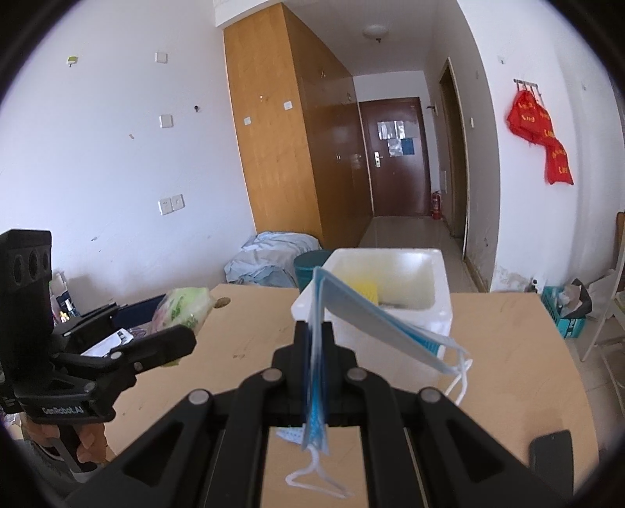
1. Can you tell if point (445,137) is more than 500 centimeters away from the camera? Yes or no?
no
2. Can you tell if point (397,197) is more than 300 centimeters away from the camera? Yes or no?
yes
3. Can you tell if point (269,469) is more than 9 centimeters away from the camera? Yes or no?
yes
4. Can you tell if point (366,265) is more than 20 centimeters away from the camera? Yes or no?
yes
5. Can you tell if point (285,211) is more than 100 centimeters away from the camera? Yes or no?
yes
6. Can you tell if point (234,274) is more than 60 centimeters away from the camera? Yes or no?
yes
